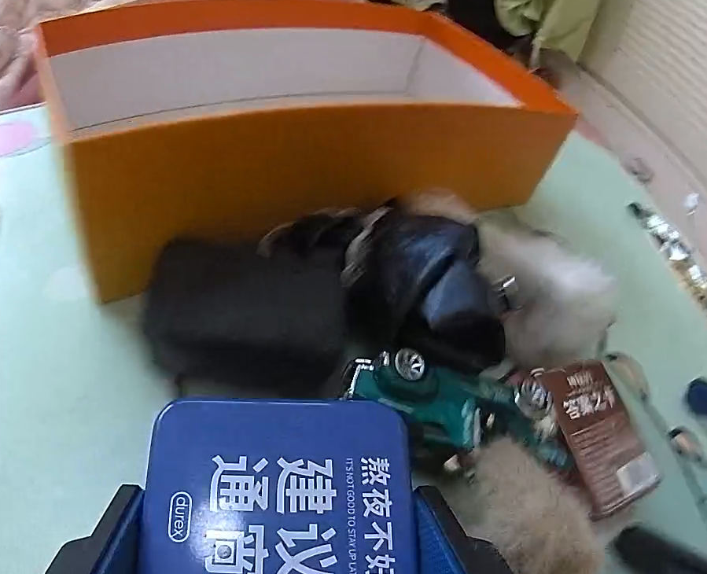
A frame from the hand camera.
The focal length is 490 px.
The camera sees pixel (510, 340) at a depth of 18cm.
Looking through the camera, pixel (363, 556) is about 9cm away.
Of the pair pixel (56, 355) and pixel (599, 258), the one farther out is pixel (599, 258).
Judging by eye, pixel (357, 212) is 18cm from the camera.
